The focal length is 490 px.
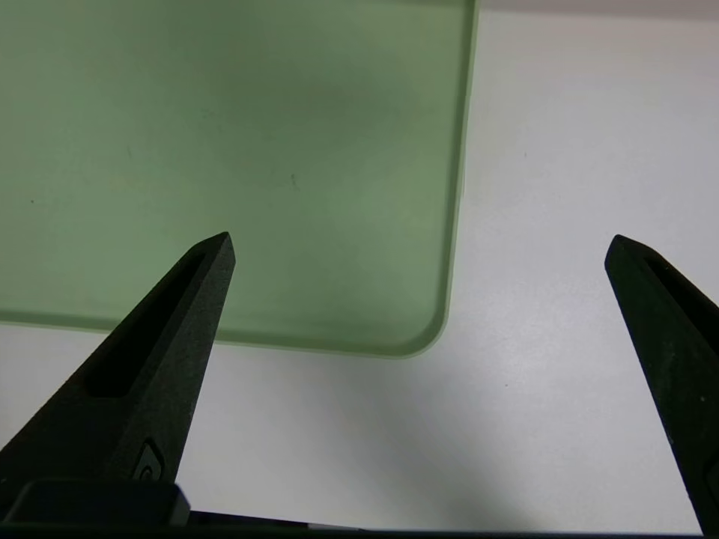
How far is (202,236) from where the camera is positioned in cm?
33.6

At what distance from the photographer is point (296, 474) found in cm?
36.2

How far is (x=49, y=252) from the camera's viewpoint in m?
0.347

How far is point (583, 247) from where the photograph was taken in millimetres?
318

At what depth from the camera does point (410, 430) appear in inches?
13.72

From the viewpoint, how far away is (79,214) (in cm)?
34.0

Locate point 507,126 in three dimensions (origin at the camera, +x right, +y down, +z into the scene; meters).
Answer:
(0.096, -0.093, 0.310)

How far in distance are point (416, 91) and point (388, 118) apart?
0.024 metres

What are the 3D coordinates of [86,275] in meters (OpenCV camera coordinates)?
(-0.192, 0.004, 0.347)

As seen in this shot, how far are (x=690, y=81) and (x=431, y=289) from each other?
0.688 feet

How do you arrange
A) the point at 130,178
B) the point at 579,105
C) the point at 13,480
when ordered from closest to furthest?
the point at 13,480 → the point at 579,105 → the point at 130,178

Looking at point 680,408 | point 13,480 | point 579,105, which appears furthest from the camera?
point 579,105

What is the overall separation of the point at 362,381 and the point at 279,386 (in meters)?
0.060

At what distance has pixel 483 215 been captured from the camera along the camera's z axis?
32.0cm

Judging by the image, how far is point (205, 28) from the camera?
1.030 ft

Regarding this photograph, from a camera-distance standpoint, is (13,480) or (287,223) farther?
(287,223)

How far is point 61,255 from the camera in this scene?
0.346 meters

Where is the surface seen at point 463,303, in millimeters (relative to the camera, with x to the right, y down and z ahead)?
(72, 23, 330)

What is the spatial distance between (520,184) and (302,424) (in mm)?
227

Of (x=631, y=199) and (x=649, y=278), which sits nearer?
(x=649, y=278)

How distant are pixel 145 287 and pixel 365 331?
0.515 ft

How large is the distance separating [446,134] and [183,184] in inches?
7.01

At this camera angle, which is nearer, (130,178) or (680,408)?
(680,408)
